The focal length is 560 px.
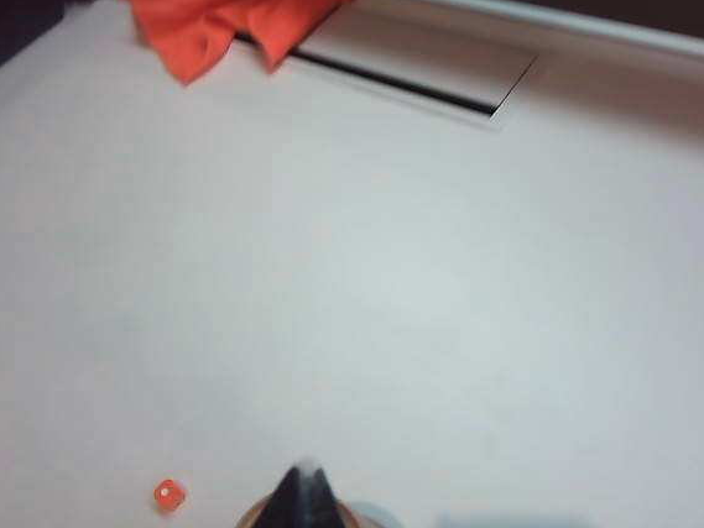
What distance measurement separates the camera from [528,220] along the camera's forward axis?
0.385 meters

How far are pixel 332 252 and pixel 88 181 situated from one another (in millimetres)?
233

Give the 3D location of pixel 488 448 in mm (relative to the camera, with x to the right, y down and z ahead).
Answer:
(72, 97, 300)

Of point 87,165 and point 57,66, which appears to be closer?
point 87,165

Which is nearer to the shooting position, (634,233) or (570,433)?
(570,433)

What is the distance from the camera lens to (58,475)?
327 mm

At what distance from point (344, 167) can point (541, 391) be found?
0.225 metres

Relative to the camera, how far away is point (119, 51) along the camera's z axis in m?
0.598

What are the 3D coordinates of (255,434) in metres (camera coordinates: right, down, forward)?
(-0.055, 0.097, 0.323)

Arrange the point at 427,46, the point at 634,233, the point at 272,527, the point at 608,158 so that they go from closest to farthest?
1. the point at 272,527
2. the point at 634,233
3. the point at 608,158
4. the point at 427,46

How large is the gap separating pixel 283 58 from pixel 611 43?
0.299 metres

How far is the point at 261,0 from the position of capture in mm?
573

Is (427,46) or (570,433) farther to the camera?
(427,46)

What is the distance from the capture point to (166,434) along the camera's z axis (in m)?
0.332

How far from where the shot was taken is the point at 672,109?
429 mm

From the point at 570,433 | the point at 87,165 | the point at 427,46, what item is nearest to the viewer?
the point at 570,433

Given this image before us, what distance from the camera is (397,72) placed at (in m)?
0.506

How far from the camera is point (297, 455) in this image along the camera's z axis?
313mm

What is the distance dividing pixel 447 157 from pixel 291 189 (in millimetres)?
124

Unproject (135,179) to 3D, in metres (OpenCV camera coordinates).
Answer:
(-0.180, -0.070, 0.471)

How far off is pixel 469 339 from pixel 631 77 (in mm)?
280

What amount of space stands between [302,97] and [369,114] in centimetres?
7.0

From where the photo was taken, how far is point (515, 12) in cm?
53.1
